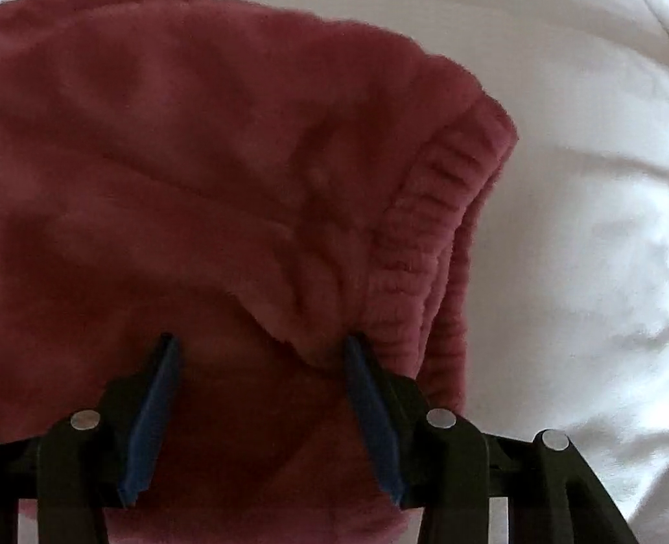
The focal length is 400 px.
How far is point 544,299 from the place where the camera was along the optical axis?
20.4 cm

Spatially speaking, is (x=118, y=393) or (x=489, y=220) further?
(x=489, y=220)

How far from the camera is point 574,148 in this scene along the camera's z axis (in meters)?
0.228

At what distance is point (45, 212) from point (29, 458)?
3.95 inches

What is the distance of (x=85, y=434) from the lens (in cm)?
6.7

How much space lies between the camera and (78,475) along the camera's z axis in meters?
0.056

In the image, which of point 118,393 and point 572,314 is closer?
point 118,393

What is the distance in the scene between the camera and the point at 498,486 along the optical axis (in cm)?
7.7

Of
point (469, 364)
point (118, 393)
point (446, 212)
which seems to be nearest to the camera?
point (118, 393)

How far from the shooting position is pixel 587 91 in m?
0.242

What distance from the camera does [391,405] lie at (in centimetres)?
9.4

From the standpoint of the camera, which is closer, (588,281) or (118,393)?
(118,393)

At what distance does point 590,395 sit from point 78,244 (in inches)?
10.38

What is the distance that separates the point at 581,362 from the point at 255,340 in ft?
0.596

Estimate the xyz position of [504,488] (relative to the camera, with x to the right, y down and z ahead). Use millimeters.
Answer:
(41, 49, 77)

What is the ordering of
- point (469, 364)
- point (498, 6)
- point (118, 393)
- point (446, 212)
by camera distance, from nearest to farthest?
point (118, 393) → point (446, 212) → point (469, 364) → point (498, 6)

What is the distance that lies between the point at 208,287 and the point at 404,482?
9.1cm

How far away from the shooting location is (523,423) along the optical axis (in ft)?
0.615

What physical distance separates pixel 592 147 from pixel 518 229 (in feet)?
0.317

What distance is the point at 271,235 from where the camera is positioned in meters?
0.135

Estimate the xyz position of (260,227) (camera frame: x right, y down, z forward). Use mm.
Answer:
(-25, -15, 136)

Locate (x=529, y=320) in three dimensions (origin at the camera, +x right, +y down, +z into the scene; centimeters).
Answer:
(10.8, 2.7, 20.1)
